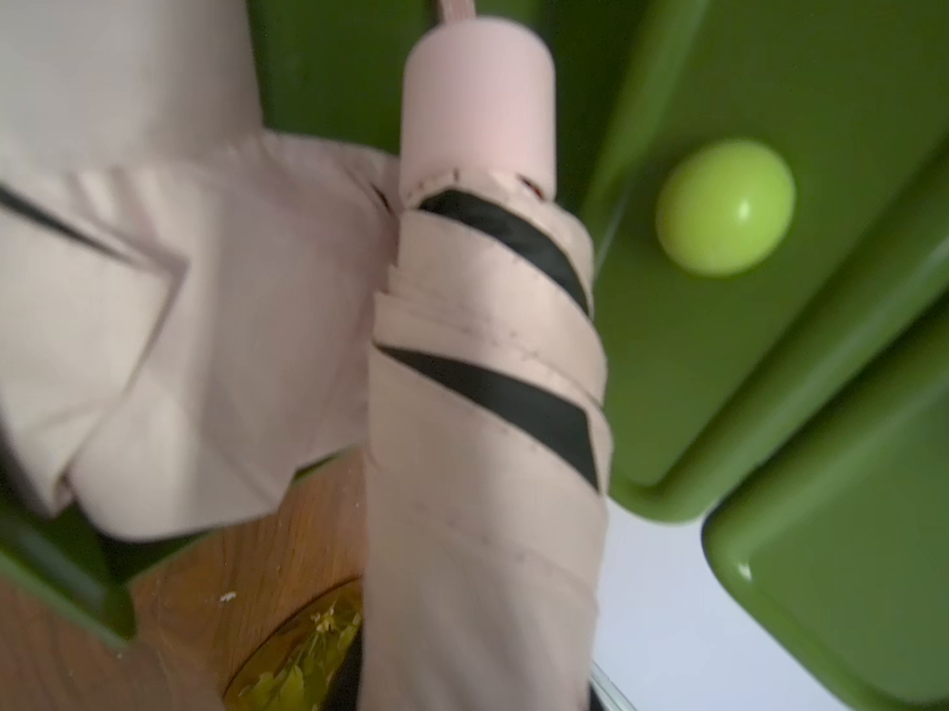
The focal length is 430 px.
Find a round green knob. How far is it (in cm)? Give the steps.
Location: (728, 194)
Edges: (697, 151), (754, 265)
Span in the image = √((754 − 697)² + (265 − 151)²) = 127 px
Physical span ≈ 2.3 cm
Depth = focal length × physical span / span in the image = 430 × 2.3 / 127 = 7.8 cm
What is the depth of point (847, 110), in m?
0.074
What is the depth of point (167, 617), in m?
0.257
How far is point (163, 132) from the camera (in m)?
0.065
